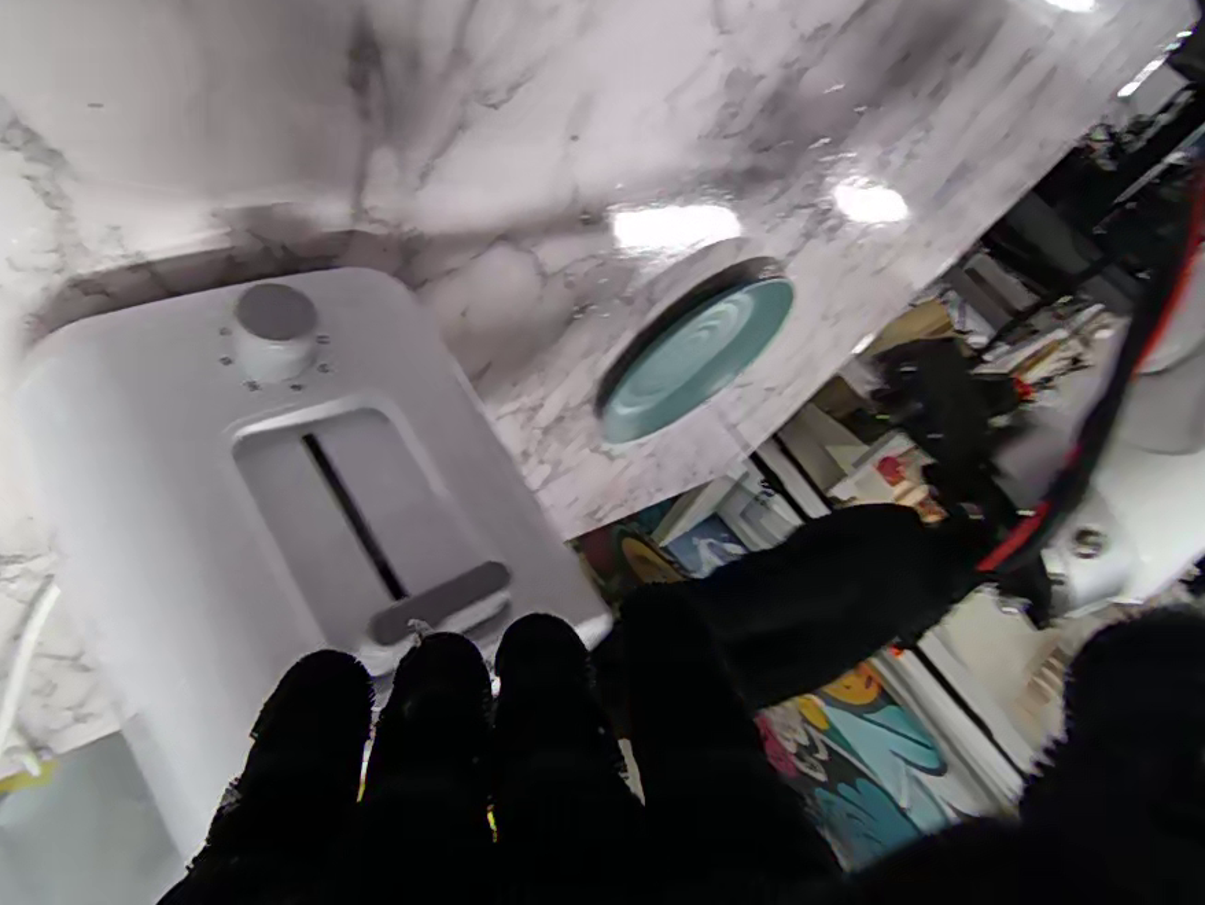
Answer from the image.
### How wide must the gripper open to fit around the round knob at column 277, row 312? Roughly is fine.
approx. 0.02 m

